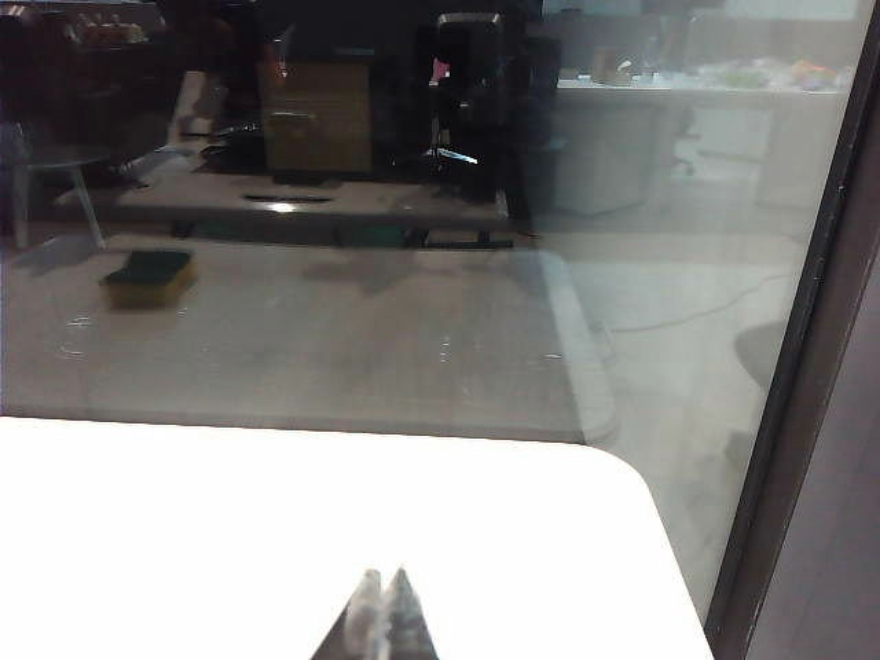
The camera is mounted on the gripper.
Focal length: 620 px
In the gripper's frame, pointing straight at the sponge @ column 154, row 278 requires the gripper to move down.
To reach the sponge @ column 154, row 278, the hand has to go left.
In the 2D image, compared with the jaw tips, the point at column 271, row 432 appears higher.
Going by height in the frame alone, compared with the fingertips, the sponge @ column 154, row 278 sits higher.
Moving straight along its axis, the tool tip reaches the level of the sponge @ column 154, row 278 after 0.33 m.
